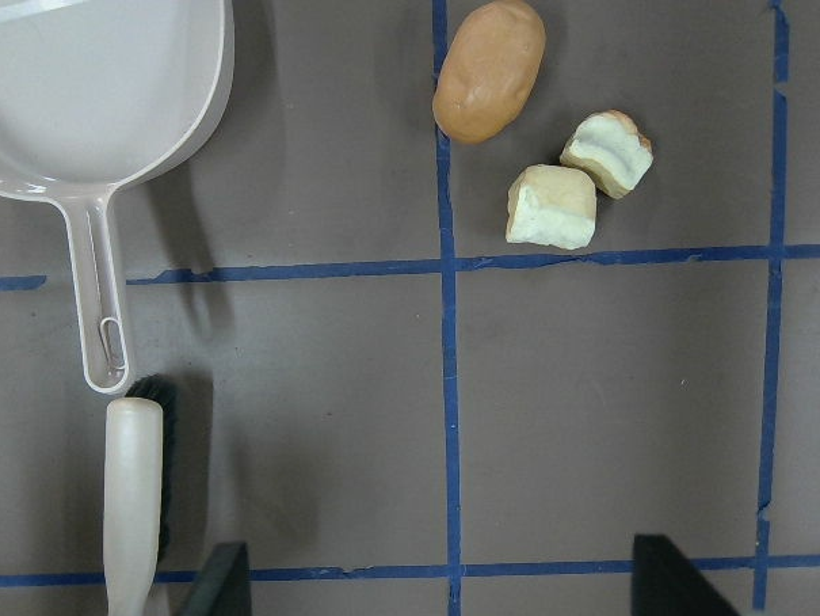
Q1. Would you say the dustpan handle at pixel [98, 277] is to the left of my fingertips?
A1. Yep.

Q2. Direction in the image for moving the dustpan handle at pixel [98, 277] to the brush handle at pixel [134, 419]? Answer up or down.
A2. down

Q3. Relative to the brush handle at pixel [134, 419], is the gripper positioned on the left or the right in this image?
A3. right

